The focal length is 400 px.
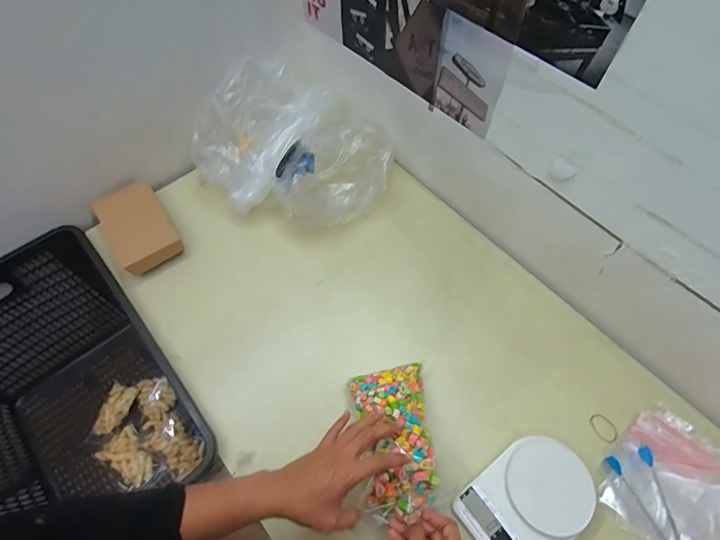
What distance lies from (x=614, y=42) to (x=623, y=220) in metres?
0.23

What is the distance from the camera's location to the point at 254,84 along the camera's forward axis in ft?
2.71

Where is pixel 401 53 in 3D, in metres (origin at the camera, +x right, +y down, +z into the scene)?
(0.068, -0.361, 0.670)

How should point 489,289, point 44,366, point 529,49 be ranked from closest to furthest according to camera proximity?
point 529,49 → point 489,289 → point 44,366

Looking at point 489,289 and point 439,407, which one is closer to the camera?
point 439,407

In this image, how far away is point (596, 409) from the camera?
62.9 centimetres

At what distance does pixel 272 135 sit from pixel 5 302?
0.62 metres

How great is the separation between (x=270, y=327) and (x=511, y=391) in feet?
1.40

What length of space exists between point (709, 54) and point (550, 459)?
1.655 ft

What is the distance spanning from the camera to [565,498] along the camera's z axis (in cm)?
54.1

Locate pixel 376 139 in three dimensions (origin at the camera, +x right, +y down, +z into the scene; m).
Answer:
(0.031, -0.247, 0.762)

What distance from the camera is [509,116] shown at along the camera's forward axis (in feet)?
1.91

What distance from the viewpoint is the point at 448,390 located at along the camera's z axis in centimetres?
65.3

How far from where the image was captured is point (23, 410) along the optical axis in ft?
2.96

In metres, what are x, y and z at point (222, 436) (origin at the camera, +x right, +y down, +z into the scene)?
(-0.216, 0.262, 0.632)

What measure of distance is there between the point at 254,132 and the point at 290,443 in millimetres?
623

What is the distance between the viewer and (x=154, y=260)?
754mm

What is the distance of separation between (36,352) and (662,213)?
119.7 centimetres

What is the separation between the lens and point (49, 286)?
84.0 centimetres

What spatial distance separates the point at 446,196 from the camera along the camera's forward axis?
0.81 m

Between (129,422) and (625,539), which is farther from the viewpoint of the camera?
(129,422)

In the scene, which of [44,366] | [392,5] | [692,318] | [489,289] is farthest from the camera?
[44,366]

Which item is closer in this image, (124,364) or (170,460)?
(170,460)
